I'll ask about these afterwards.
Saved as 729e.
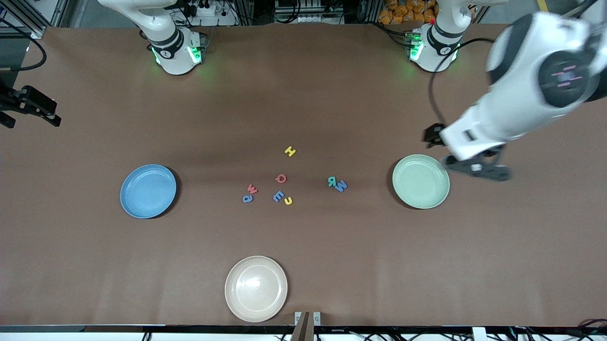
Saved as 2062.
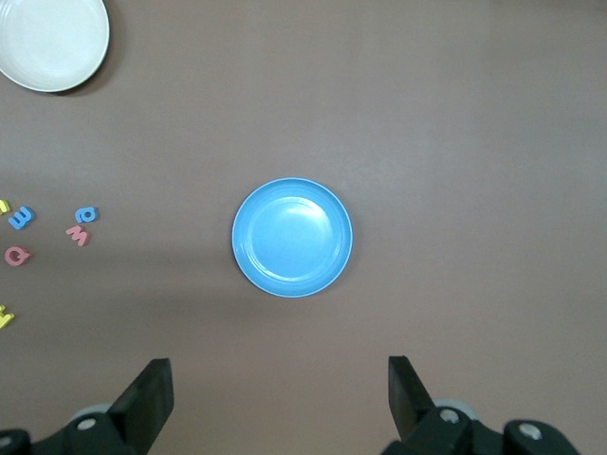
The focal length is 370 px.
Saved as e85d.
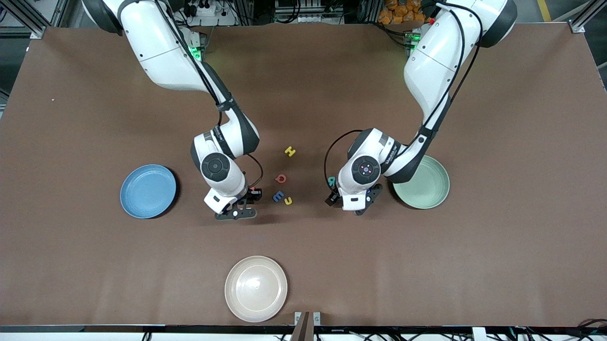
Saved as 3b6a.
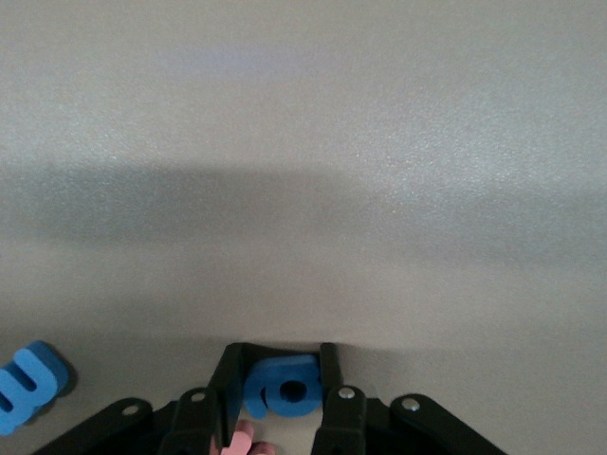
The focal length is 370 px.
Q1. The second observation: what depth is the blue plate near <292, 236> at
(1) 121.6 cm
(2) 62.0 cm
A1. 2

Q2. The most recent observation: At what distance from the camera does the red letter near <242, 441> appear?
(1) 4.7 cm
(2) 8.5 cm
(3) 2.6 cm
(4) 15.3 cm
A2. 4

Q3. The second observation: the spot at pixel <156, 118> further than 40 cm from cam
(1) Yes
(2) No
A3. 1

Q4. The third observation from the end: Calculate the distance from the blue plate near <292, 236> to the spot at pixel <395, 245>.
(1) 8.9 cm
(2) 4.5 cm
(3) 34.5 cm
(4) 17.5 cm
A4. 4

